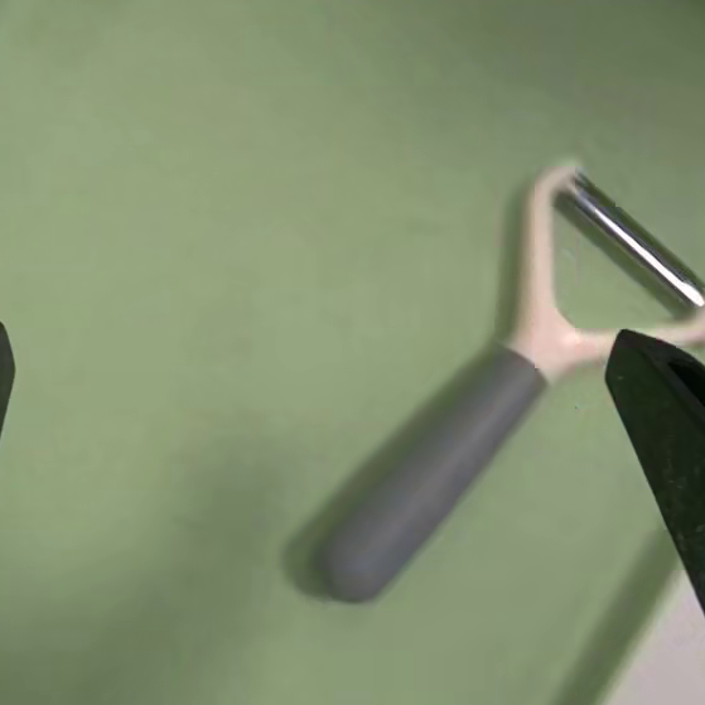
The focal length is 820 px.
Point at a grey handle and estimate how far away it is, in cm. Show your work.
Pixel: (378, 537)
Endpoints: (332, 591), (530, 363)
Size in pixels = √((530 − 332)² + (591 − 363)²) = 302 px
True size ≈ 8.4 cm
Distance from the camera = focal length × true size / size in pixels = 820 × 8.4 / 302 = 22.8 cm
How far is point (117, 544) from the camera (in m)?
0.244
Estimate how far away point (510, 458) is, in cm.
24.2
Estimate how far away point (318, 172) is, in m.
0.249
